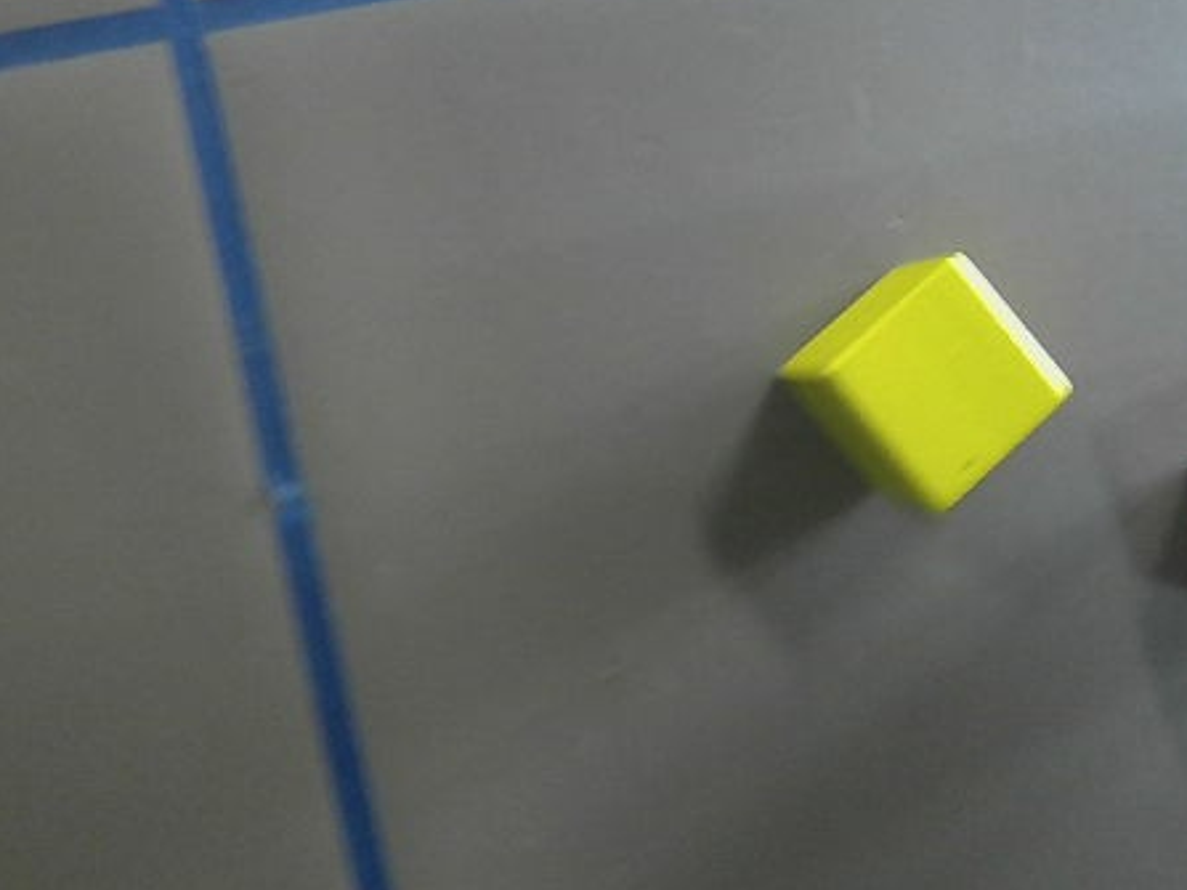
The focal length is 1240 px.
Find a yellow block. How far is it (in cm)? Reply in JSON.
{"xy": [925, 381], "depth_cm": 31.9}
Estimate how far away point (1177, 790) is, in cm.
38.0
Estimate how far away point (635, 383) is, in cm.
35.5
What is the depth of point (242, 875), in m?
0.332
